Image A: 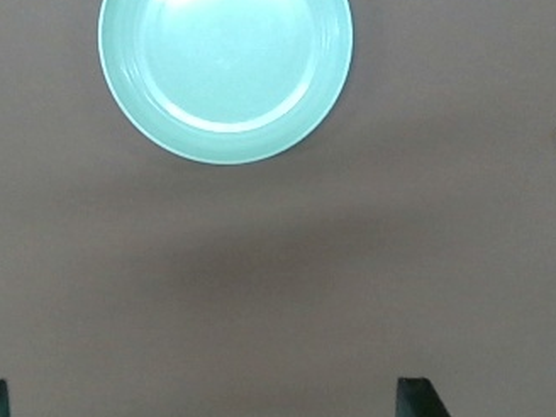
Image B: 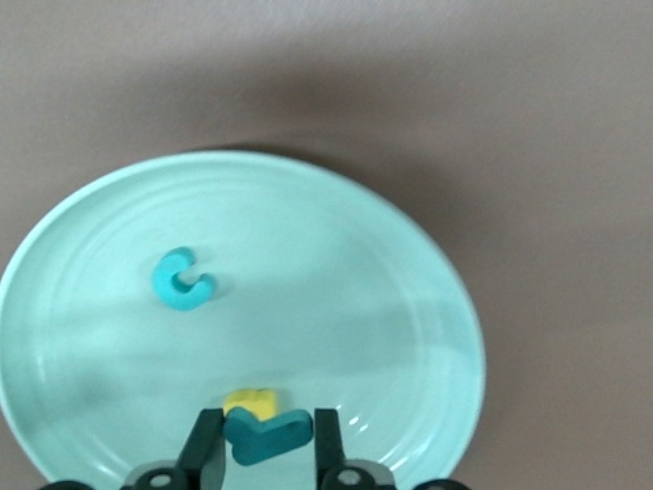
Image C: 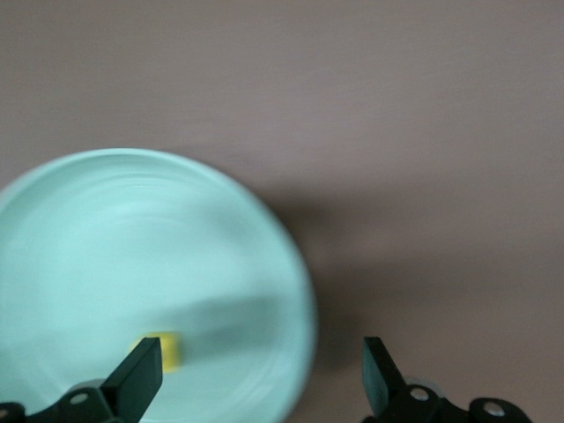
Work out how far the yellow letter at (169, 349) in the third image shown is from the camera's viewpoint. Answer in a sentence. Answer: I'd estimate 20.8 cm.
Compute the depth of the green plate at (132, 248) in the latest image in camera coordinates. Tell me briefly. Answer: Roughly 20.2 cm from the viewpoint.
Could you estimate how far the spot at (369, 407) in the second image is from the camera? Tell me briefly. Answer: About 22.7 cm from the camera.
